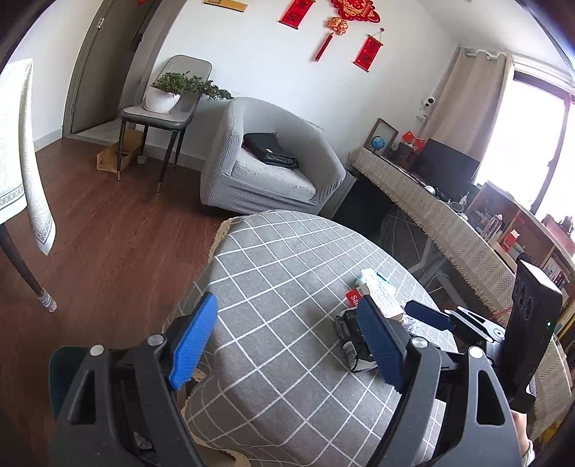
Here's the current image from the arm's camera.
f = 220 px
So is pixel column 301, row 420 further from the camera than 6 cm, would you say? yes
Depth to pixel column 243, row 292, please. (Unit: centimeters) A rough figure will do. Depth: 23 cm.
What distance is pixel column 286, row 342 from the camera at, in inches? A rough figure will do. Depth: 8 in.
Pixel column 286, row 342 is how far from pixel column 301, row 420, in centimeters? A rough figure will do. Roughly 8 cm.
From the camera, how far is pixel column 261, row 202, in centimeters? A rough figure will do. 113 cm.
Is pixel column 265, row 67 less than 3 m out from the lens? yes
